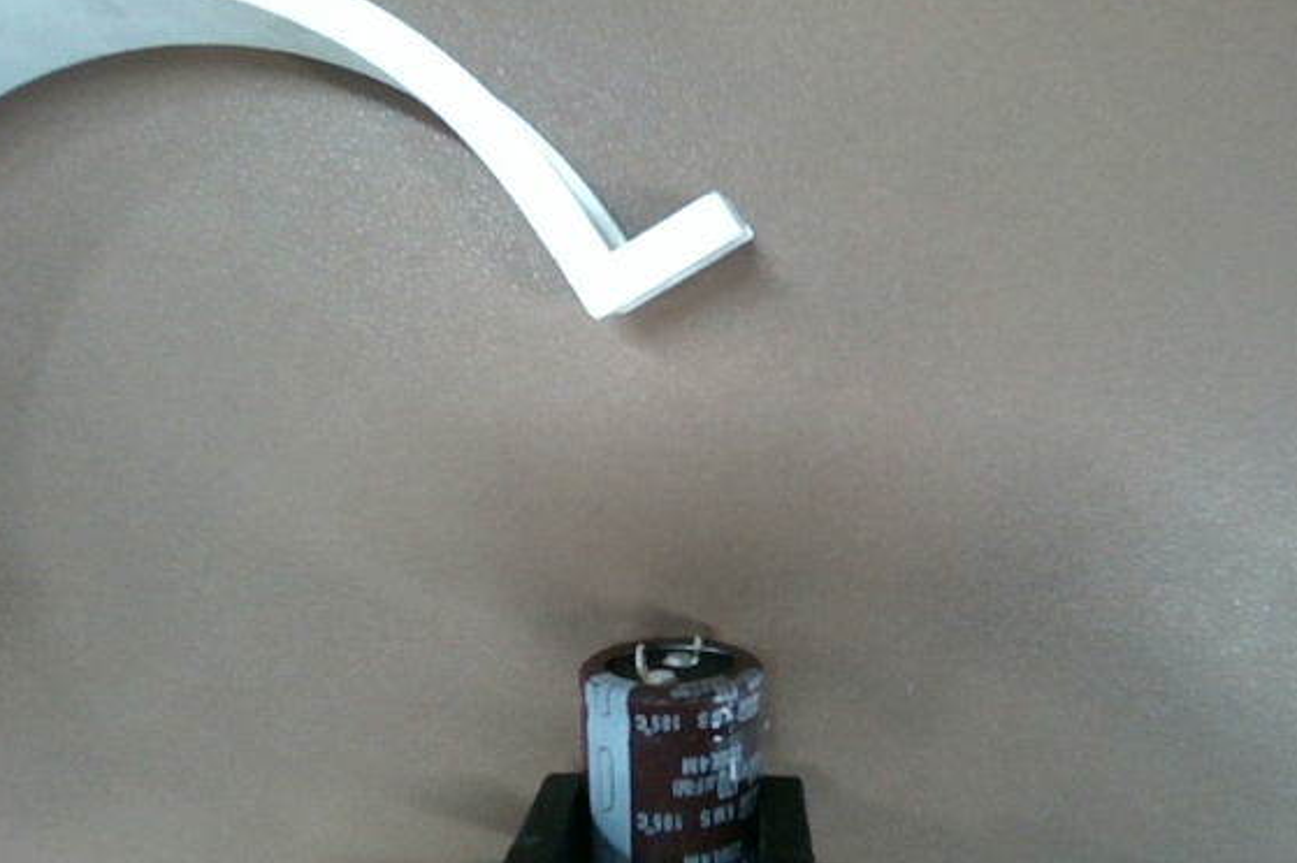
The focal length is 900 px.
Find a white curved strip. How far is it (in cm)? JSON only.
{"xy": [537, 175], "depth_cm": 12.9}
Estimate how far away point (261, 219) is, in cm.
15.2
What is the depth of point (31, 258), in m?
0.153
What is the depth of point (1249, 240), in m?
0.155
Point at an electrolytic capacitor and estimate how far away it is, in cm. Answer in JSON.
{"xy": [676, 766], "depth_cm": 13.7}
